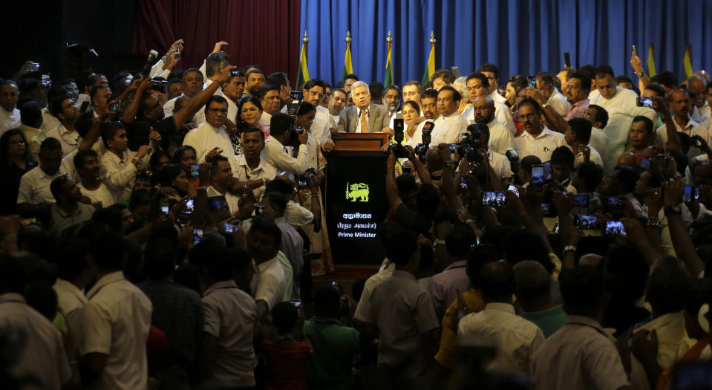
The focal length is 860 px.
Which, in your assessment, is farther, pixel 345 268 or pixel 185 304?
pixel 345 268

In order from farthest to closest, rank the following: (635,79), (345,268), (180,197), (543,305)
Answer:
(635,79) → (345,268) → (180,197) → (543,305)

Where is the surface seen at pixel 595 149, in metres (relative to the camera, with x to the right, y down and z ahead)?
(1.94, -0.37, 6.98)

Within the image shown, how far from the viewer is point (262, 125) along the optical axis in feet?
24.8

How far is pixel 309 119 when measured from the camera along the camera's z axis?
7.56 metres

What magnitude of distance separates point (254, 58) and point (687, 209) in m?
9.51

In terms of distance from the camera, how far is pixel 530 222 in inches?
188

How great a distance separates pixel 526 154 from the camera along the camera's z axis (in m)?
7.32

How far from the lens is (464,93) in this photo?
977 centimetres

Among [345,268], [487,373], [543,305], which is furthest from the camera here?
[345,268]

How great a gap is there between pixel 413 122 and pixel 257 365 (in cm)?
452

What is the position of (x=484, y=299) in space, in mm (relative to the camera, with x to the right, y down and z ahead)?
(543, 439, 3631)

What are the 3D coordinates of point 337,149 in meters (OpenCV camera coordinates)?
(-0.17, -0.42, 8.01)

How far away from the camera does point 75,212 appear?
5.55 metres

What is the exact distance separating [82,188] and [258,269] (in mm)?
1585

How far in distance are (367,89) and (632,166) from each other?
160 inches

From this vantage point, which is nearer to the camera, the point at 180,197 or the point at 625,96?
the point at 180,197

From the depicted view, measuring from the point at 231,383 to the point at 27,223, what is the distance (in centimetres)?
154

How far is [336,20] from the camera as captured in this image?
566 inches

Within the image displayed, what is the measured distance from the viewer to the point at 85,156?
573 cm

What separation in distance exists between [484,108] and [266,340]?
3.70 metres

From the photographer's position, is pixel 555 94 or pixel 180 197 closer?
pixel 180 197

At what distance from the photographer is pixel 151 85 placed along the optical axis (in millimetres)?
6574
